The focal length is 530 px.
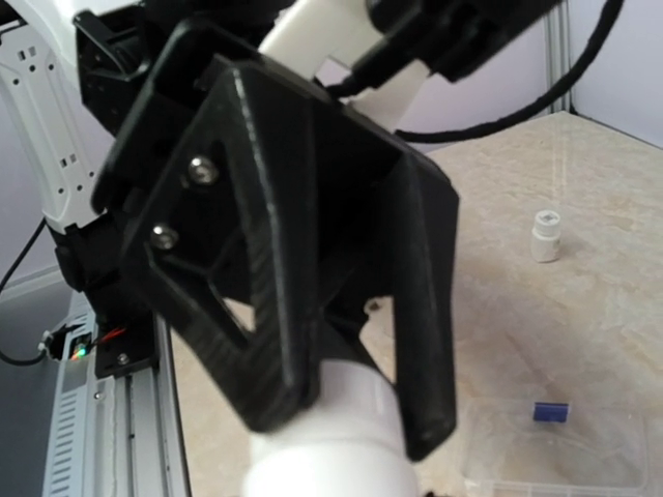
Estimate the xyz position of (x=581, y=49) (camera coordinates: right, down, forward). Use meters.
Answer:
(0.435, -0.340, 0.815)

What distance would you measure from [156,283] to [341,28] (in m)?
0.088

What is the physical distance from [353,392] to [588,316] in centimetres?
42.3

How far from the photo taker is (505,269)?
532 millimetres

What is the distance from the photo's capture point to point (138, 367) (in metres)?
0.512

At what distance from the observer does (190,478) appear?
1.296ft

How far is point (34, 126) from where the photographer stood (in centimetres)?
42.5

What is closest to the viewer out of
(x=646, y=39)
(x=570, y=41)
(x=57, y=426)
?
(x=57, y=426)

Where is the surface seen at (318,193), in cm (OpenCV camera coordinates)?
(-0.2, -1.6, 14.8)

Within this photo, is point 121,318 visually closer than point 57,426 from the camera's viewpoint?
No

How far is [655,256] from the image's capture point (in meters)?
0.493

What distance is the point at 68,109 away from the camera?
0.448 meters

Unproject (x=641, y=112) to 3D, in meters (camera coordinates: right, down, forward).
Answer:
(0.488, -0.211, 0.732)

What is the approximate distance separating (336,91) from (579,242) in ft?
1.542

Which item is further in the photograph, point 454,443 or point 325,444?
point 454,443

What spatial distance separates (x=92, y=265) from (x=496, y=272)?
412 millimetres

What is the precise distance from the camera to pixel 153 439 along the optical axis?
17.03 inches

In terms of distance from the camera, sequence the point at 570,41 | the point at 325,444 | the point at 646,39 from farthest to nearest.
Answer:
the point at 570,41 → the point at 646,39 → the point at 325,444

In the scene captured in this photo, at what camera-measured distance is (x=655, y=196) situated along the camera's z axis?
22.98 inches

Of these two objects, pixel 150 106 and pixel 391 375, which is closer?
pixel 150 106

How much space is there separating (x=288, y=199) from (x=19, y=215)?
0.736 metres

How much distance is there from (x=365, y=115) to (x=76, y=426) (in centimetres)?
44.0

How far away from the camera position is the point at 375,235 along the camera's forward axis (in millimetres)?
149
